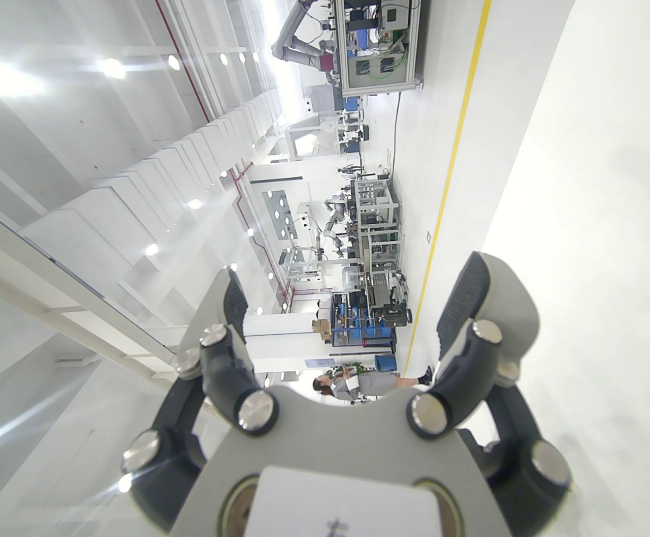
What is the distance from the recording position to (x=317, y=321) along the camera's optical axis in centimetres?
624.1

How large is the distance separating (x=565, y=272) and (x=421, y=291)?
325.3cm

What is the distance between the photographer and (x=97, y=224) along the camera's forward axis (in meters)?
2.903

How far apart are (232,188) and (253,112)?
197.7 cm

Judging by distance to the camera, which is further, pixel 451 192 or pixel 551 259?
pixel 451 192

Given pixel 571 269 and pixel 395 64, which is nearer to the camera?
pixel 571 269

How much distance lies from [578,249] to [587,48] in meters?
0.197

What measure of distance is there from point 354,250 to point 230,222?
11.471 ft

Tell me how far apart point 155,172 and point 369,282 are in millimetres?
4187

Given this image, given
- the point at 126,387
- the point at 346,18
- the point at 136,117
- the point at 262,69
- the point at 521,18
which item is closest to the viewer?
the point at 521,18

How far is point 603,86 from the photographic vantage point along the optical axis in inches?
8.12

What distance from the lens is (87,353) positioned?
13.283 feet

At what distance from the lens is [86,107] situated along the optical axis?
10.036 feet

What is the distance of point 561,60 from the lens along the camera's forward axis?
24.4cm

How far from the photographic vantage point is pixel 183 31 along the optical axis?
4.098 metres

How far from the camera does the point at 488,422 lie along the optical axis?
45.3cm

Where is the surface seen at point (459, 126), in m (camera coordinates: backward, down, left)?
(-1.840, -1.014, -0.940)

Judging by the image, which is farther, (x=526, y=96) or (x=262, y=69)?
(x=262, y=69)

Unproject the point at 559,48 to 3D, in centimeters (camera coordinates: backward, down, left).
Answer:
(-24.4, -22.1, -23.4)

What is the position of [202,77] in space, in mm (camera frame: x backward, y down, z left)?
(-4615, -3551, 2907)

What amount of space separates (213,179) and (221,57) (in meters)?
2.846

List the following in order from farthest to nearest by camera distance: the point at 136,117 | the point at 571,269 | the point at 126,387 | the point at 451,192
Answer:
the point at 126,387
the point at 136,117
the point at 451,192
the point at 571,269

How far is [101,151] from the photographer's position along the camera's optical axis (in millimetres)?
3312
